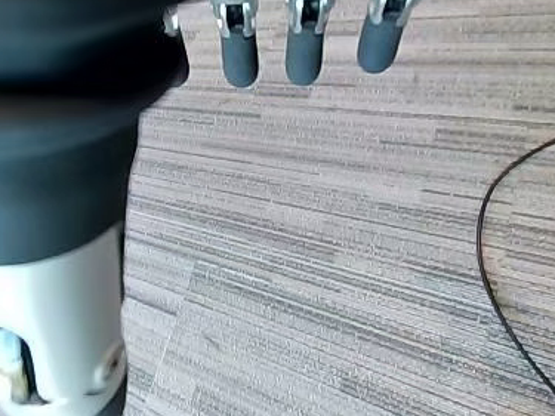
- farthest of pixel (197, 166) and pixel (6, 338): Pixel (197, 166).
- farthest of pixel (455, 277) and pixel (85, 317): Pixel (455, 277).
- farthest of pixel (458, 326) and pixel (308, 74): Pixel (458, 326).
